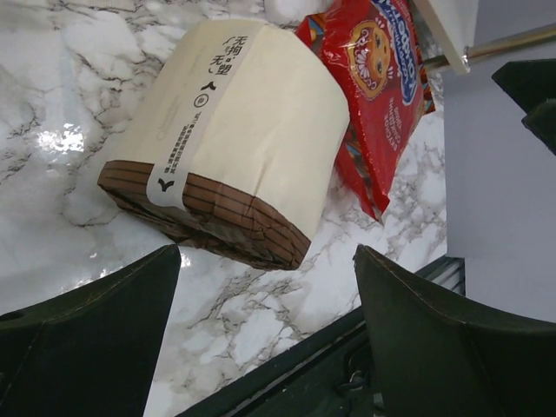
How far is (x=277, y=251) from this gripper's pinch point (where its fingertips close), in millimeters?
18

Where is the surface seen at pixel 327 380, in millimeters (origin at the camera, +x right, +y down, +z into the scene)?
(52, 185, 374)

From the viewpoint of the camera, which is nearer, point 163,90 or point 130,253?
point 163,90

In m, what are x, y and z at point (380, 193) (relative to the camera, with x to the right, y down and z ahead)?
(0.103, -0.020, 0.347)

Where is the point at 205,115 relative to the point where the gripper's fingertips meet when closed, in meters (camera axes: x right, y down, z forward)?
(-0.028, -0.064, 0.008)

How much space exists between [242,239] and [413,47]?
33.3 cm

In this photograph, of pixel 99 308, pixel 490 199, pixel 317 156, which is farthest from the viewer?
pixel 490 199

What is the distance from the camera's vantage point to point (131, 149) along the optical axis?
0.16 metres

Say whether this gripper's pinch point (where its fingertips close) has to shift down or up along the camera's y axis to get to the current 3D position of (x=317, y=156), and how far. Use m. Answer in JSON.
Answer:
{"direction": "up", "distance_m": 0.049}

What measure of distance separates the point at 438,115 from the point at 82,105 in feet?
1.83

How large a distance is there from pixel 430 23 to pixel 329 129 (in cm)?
32.8

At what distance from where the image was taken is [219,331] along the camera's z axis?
270 millimetres

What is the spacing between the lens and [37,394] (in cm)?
6.6

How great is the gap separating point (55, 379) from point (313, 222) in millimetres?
138

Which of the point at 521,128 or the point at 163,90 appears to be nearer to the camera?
the point at 163,90

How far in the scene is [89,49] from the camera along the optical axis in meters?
0.20

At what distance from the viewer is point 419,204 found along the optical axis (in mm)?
535

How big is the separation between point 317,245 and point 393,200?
176 mm

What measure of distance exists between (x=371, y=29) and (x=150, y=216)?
9.63 inches

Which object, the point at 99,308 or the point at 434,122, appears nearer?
the point at 99,308

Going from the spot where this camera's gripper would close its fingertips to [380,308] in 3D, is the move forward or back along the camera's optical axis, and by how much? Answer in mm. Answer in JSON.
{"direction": "back", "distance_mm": 33}

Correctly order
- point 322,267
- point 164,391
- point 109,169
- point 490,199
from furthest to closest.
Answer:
point 490,199
point 322,267
point 164,391
point 109,169

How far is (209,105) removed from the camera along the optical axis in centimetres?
16.0

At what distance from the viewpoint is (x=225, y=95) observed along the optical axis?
16.2 cm

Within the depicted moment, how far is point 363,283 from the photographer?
13.9 centimetres

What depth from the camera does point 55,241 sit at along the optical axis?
0.19 meters

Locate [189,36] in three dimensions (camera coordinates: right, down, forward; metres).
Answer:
(-0.049, -0.096, 0.184)
